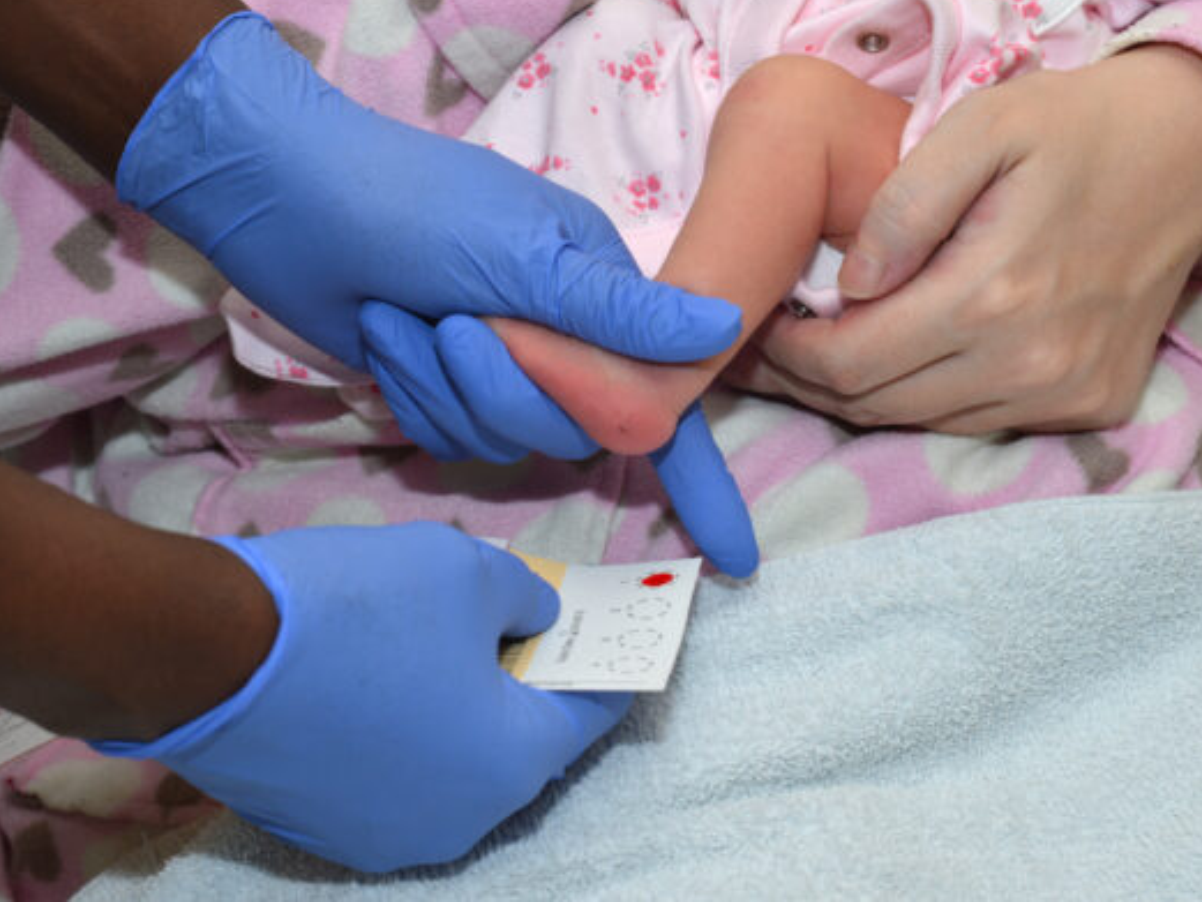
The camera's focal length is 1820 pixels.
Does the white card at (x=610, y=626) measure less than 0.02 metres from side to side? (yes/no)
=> no
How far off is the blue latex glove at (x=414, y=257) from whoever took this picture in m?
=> 0.503
